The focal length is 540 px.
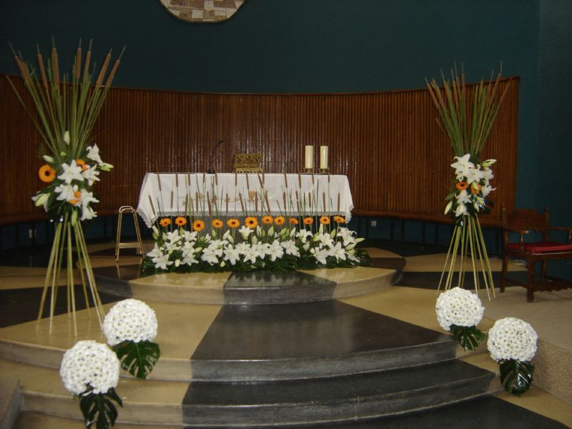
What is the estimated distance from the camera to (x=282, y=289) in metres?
4.11

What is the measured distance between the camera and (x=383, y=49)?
26.0 ft

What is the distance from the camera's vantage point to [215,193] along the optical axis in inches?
206

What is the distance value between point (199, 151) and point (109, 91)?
1.53 m

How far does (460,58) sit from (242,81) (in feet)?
10.5

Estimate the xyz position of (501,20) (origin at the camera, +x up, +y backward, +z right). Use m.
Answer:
(2.35, -6.60, 2.61)

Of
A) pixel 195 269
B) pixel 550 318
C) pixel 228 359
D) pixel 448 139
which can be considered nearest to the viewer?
pixel 228 359

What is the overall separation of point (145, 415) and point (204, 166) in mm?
5896

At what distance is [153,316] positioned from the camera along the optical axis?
2975 mm

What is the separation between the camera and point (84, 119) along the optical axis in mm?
3213

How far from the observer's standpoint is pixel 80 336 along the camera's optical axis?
3254 mm

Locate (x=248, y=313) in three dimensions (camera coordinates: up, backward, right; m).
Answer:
(-0.70, -3.86, -0.27)

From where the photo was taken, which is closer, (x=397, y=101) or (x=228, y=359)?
(x=228, y=359)

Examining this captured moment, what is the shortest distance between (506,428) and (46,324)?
9.17 feet

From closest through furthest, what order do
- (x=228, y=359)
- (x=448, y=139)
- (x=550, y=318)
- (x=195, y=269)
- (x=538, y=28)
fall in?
(x=228, y=359) < (x=550, y=318) < (x=195, y=269) < (x=538, y=28) < (x=448, y=139)

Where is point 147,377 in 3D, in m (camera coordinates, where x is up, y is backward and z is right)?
(-0.88, -2.95, -0.75)

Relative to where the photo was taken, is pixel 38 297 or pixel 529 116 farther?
pixel 529 116

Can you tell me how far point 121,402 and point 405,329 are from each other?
5.92 ft

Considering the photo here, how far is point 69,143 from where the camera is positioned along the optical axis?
10.4ft

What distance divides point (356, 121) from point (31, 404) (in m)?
6.41

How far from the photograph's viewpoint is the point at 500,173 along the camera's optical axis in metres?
6.67

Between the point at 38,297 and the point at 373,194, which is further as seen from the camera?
the point at 373,194

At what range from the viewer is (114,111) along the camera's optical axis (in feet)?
25.8
